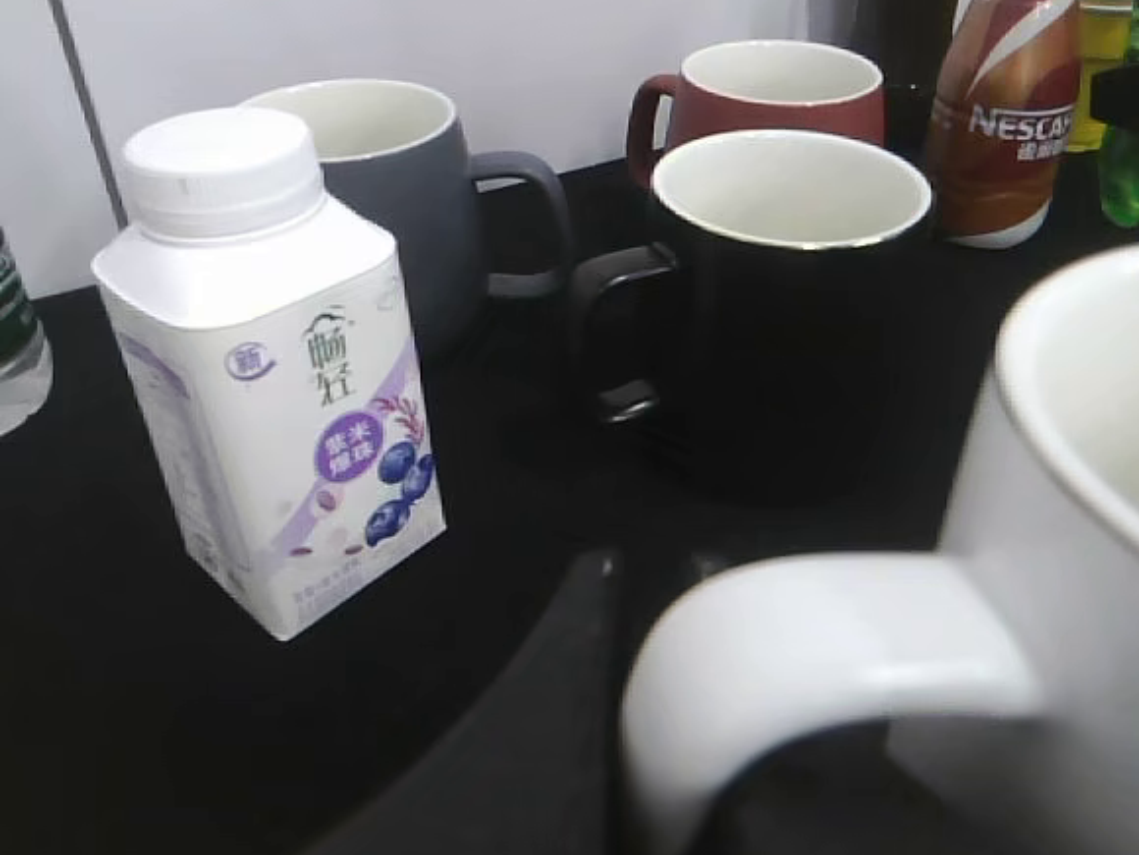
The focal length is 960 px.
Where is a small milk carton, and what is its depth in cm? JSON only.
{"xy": [275, 370], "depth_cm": 20.7}
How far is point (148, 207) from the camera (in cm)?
19.9
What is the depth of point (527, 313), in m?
0.367
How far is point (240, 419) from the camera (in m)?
0.206
